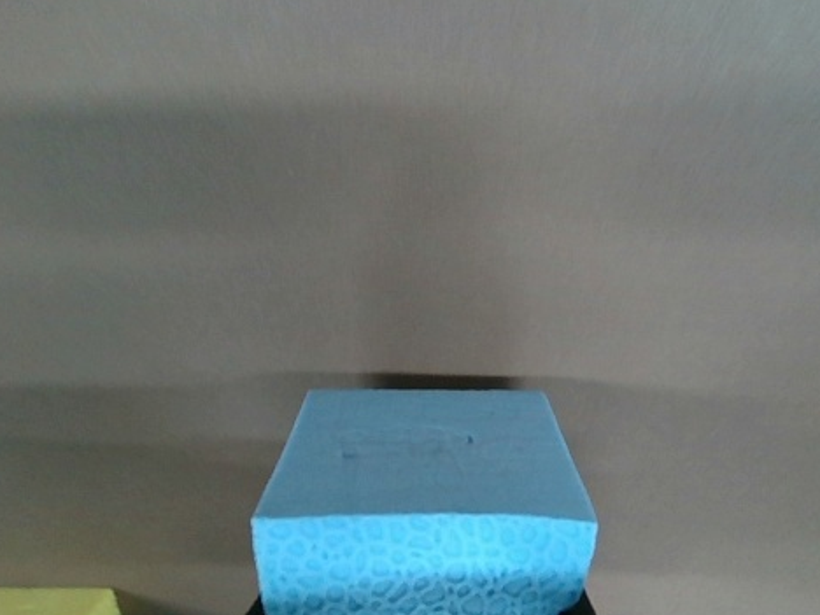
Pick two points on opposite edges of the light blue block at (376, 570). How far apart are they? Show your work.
Actual size ≈ 5.7 cm
Edges: (258, 570), (586, 570)
Apparent size = 586 - 258 = 328 px
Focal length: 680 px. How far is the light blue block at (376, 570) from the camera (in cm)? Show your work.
Distance from the camera = focal length * actual size / apparent size = 680 * 5.7 / 328 = 11.8 cm
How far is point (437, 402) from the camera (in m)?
0.16
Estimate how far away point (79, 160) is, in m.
0.17
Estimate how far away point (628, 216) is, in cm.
17.0
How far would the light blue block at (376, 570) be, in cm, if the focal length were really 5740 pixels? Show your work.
Distance from the camera = focal length * actual size / apparent size = 5740 * 5.7 / 328 = 99.8 cm
